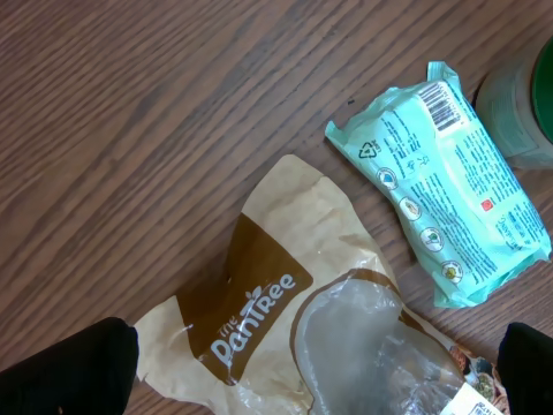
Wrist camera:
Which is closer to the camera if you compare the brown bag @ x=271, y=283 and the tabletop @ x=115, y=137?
The brown bag.

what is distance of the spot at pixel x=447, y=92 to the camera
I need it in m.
0.193m.

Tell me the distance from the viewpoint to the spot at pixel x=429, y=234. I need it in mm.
185mm.

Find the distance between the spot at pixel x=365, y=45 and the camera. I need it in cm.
21.5cm.

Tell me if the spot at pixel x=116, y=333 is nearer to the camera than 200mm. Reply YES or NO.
YES.

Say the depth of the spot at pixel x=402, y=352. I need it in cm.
19.9cm.

